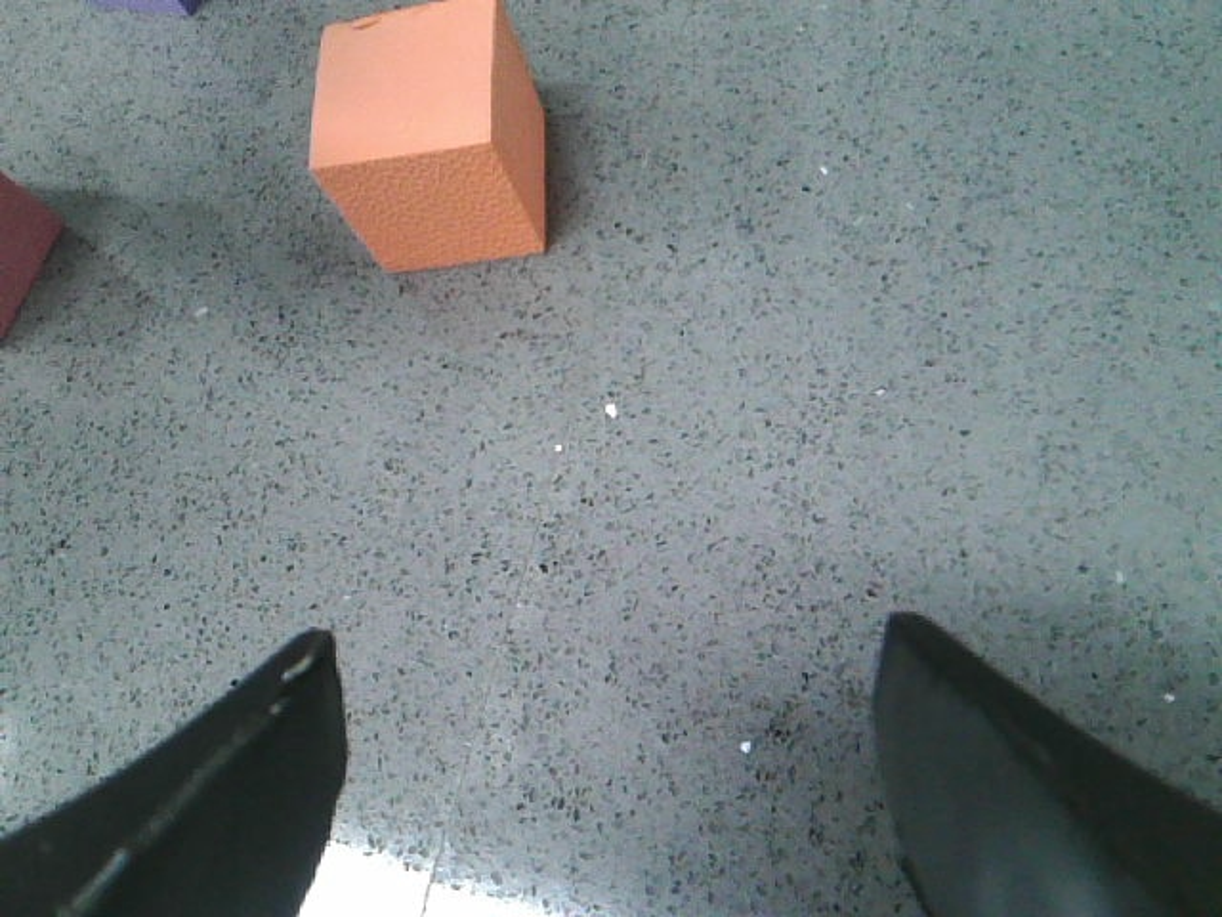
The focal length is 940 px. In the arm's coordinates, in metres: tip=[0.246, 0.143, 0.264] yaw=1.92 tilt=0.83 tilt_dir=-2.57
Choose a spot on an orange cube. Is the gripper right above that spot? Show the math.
Orange cube: at (426, 138)
Going straight down, the gripper lands at: (769, 799)
Offset right in the image ~ -0.077 m
Offset up in the image ~ 0.185 m
Image right, in the arm's axes = (cos(yaw), sin(yaw)) = (cos(1.92), sin(1.92)) = (-0.342, 0.940)
Image up, in the arm's axes = (-sin(yaw), cos(yaw)) = (-0.940, -0.342)
Move = offset right * image right + offset up * image up = -0.077 * (-0.342, 0.940) + 0.185 * (-0.940, -0.342) = (-0.148, -0.136) m
Target = tip + move = (0.246, 0.143) + (-0.148, -0.136) = (0.098, 0.007) m
Length of the move = sqrt((-0.148)**2 + (-0.136)**2) = 0.201 m
Lined up (within 0.02 m)? 0.201 >= 0.02, so no
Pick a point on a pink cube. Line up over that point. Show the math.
Pink cube: at (31, 228)
Going straight down, the gripper lands at: (769, 799)
Offset right in the image ~ -0.263 m
Offset up in the image ~ 0.216 m
Image right, in the arm's axes = (cos(yaw), sin(yaw)) = (cos(1.92), sin(1.92)) = (-0.342, 0.940)
Image up, in the arm's axes = (-sin(yaw), cos(yaw)) = (-0.940, -0.342)
Move = offset right * image right + offset up * image up = -0.263 * (-0.342, 0.940) + 0.216 * (-0.940, -0.342) = (-0.113, -0.321) m
Target = tip + move = (0.246, 0.143) + (-0.113, -0.321) = (0.133, -0.178) m
Length of the move = sqrt((-0.113)**2 + (-0.321)**2) = 0.340 m
Already lined up (within 0.02 m)? 0.340 >= 0.02, so no
